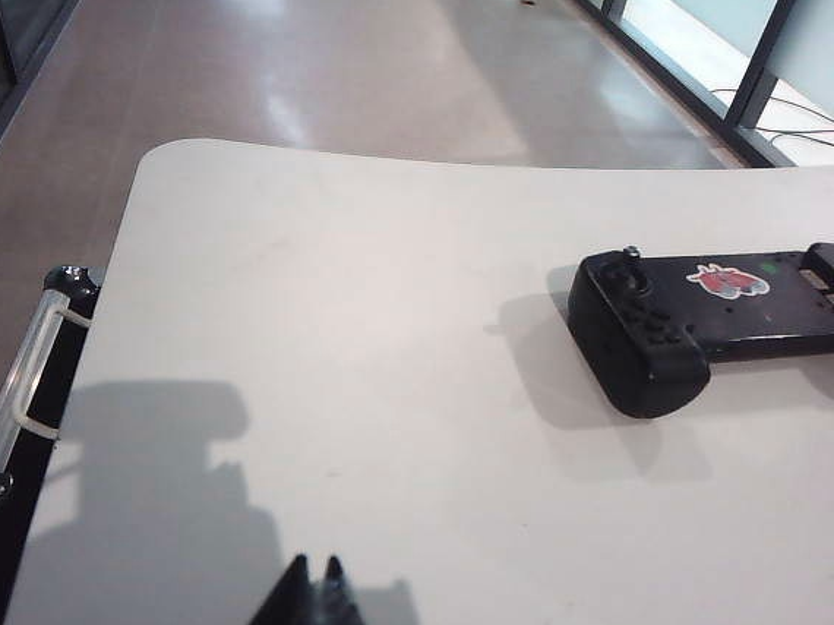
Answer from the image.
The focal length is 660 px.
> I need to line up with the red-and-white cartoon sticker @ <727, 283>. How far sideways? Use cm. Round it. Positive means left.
-23
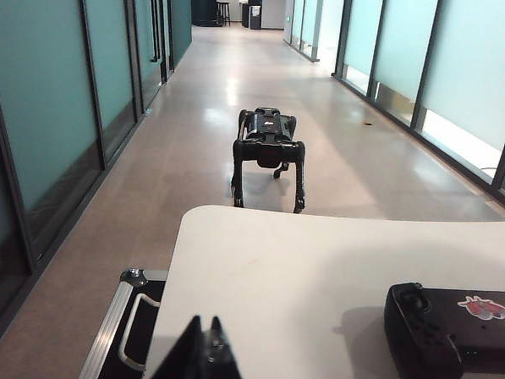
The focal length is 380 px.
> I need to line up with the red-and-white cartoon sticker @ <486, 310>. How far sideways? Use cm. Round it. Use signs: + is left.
-26
